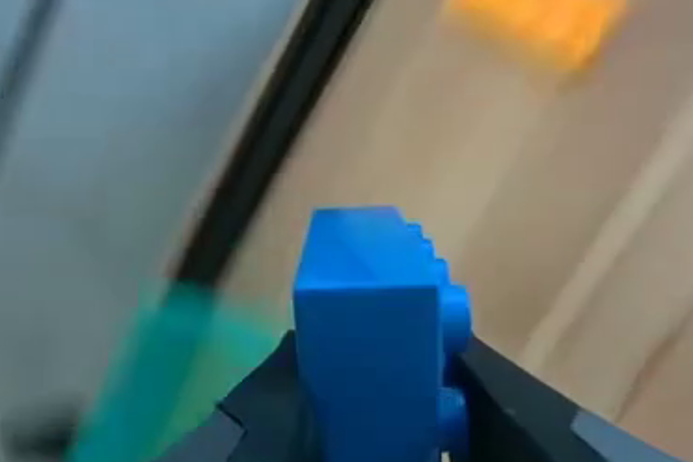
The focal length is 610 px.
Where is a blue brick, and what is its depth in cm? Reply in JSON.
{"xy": [371, 353], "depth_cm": 8.5}
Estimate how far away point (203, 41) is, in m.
1.296
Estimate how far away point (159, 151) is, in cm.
132.8
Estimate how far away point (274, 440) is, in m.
0.067
